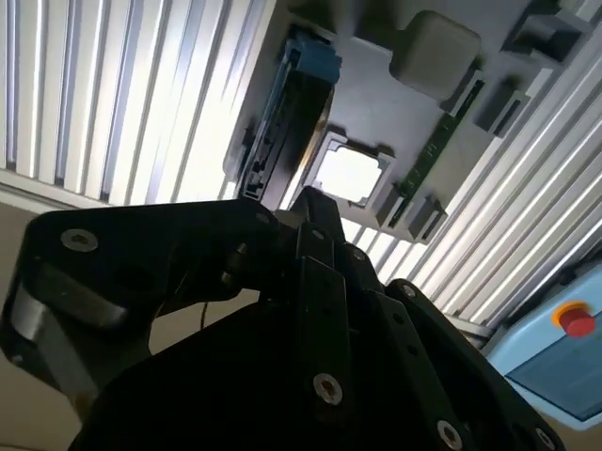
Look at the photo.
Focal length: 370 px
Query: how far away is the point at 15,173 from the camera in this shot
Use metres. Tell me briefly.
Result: Looking through the camera, the point at 15,173 is about 0.33 m away.
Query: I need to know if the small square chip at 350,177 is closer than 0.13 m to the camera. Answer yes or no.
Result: No.
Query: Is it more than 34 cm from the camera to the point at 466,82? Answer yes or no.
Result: No.
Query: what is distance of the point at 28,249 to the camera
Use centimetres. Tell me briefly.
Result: The depth of the point at 28,249 is 7 cm.
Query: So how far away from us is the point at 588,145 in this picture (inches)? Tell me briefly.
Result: Along the camera's viewing axis, the point at 588,145 is 13 in out.
